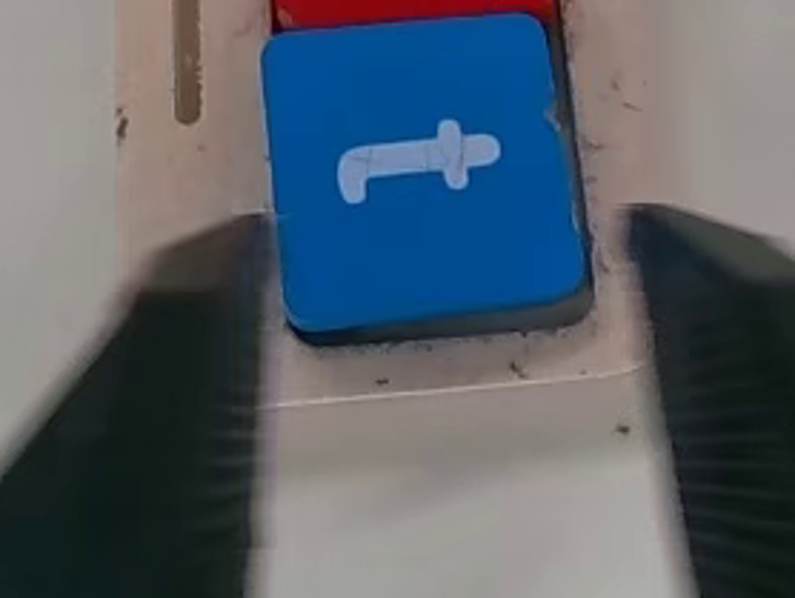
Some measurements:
Quick check: width of the blue block at [418, 133]?
(1) 30 millimeters
(2) 137 millimeters
(3) 294 millimeters
(4) 64 millimeters
Answer: (1)
